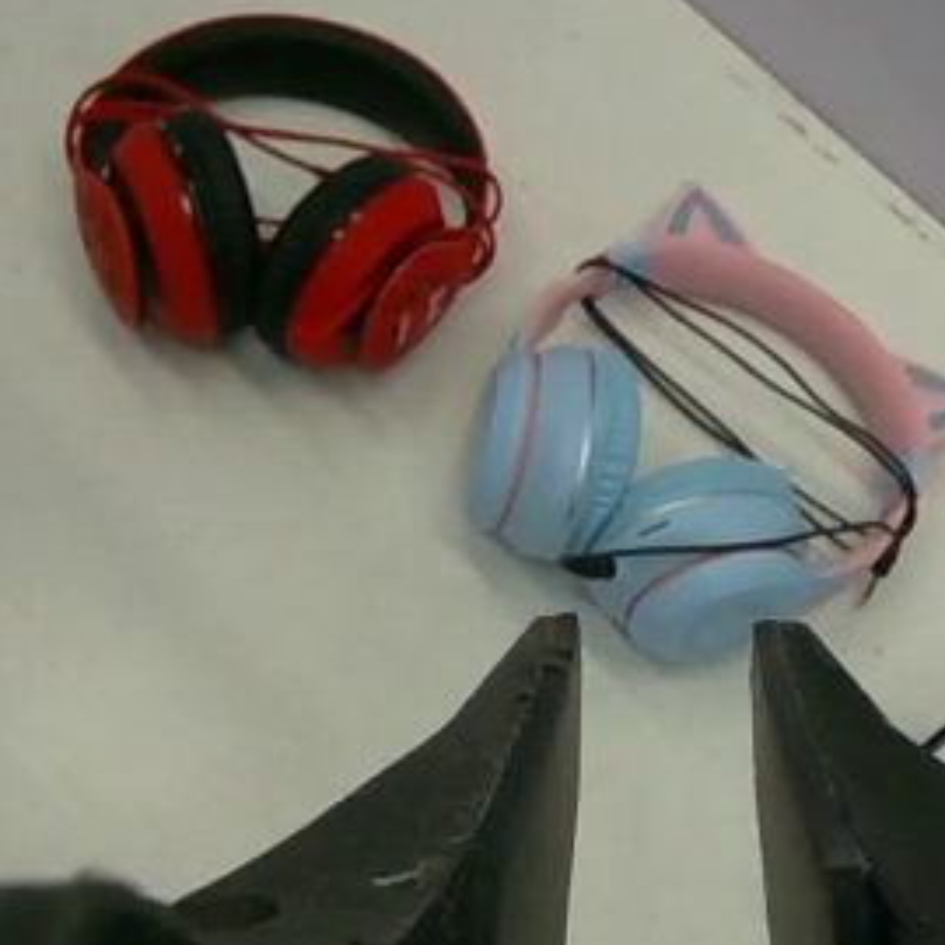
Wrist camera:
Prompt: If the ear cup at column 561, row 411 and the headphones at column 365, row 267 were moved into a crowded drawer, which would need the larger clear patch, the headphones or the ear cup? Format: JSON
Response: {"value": "the headphones"}

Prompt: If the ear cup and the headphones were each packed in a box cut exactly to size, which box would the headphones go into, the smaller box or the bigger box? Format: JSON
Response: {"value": "the bigger box"}

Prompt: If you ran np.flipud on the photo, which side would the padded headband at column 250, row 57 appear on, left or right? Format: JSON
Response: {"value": "left"}

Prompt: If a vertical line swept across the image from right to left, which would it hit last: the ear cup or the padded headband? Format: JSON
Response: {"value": "the padded headband"}

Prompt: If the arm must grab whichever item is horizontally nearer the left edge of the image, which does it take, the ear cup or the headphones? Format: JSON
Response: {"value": "the headphones"}

